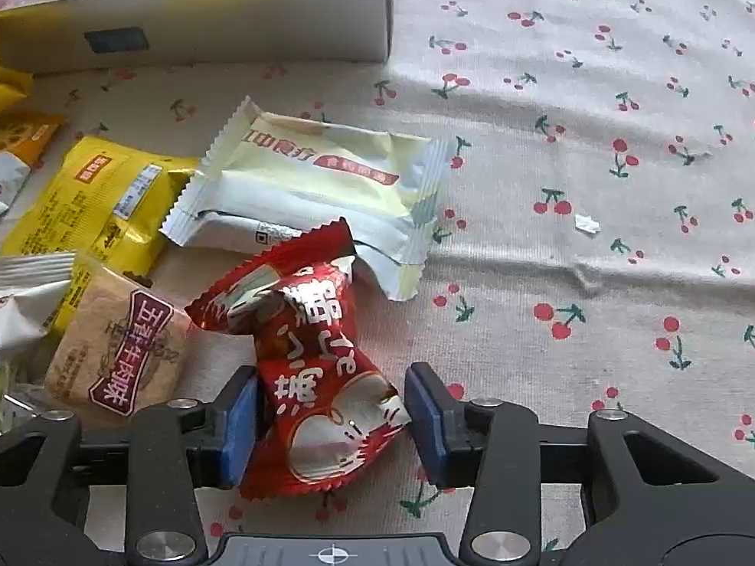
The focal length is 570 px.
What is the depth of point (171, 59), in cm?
25.2
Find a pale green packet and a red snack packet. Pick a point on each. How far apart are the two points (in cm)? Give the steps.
Pale green packet: at (325, 181), depth ≈ 19.3 cm
Red snack packet: at (317, 371), depth ≈ 12.7 cm
Gap across the image ≈ 5.0 cm
Depth gap = 19.3 − 12.7 = 6.6 cm
Straight-line distance = √(gap across the image² + depth gap²) = √(5.0² + 6.6²) = 8.3 cm
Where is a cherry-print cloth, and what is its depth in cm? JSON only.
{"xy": [640, 95], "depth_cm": 22.3}
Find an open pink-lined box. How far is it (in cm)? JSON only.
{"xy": [220, 21], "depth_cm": 23.0}
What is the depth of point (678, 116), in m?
0.22
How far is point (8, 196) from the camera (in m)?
0.22
